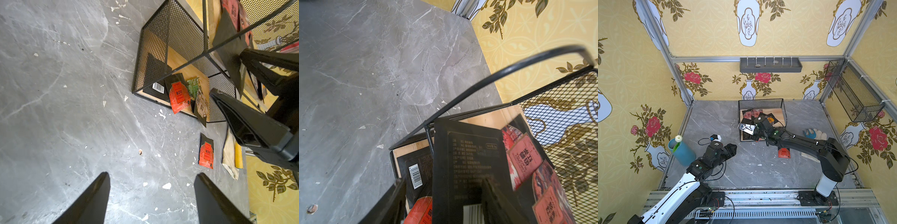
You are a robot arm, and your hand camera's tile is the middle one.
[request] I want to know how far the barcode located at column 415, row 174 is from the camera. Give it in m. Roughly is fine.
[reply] 0.22 meters
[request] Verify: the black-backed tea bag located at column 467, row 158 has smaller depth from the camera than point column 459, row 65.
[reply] yes
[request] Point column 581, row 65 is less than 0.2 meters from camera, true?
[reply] no
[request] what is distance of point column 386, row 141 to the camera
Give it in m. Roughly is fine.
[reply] 0.23 meters
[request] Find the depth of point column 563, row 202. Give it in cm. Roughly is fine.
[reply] 16 centimeters
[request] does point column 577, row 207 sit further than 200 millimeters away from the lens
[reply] yes
